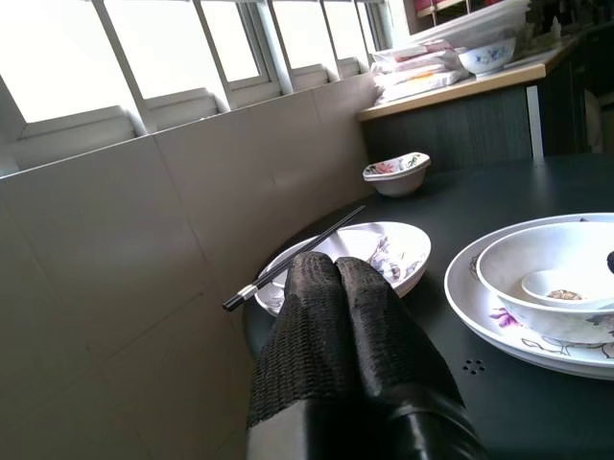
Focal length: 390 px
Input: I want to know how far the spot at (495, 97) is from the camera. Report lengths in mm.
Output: 742
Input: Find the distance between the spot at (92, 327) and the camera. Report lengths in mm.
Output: 445
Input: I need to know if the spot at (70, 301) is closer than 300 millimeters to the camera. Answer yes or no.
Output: No
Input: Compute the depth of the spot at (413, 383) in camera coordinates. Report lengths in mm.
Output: 62
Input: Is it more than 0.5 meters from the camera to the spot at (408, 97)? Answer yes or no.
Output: Yes
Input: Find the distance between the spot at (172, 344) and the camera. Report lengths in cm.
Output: 52.3
